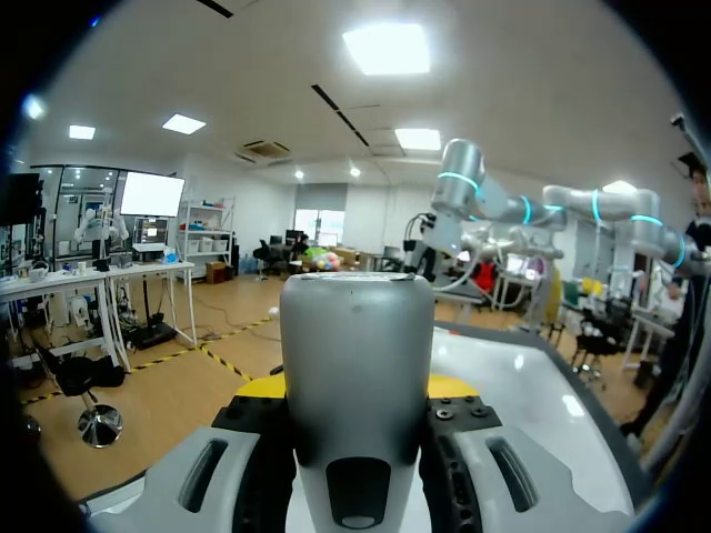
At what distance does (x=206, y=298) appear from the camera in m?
2.942

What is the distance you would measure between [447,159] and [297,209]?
18.104ft

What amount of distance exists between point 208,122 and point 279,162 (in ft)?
6.803

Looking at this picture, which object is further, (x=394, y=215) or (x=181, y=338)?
(x=394, y=215)

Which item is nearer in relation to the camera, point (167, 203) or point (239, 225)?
point (167, 203)

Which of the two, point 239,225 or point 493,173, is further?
point 239,225

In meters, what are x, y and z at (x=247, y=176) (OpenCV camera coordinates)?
(-2.556, -2.219, 4.515)

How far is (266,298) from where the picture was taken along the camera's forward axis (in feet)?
11.382

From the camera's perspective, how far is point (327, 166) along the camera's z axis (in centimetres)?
429.4

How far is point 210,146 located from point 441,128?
150.58 inches

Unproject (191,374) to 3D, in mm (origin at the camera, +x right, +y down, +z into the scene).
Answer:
(-1227, 725, 1265)

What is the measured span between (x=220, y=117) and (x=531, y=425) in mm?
3789

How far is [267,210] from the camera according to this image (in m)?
5.180

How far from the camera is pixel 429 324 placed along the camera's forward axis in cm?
7.6

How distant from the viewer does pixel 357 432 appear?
64 mm

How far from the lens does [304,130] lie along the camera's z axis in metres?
2.914

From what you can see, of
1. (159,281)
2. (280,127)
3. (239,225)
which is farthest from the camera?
(239,225)

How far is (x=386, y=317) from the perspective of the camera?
0.066 m

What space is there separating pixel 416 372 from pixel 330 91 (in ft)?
8.945

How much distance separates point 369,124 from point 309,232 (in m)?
3.215

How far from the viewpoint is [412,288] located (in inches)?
2.82

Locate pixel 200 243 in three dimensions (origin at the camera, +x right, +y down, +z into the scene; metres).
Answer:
(-3.031, -0.586, 3.677)

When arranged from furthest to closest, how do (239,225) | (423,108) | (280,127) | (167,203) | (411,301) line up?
(239,225) > (280,127) > (423,108) > (167,203) > (411,301)
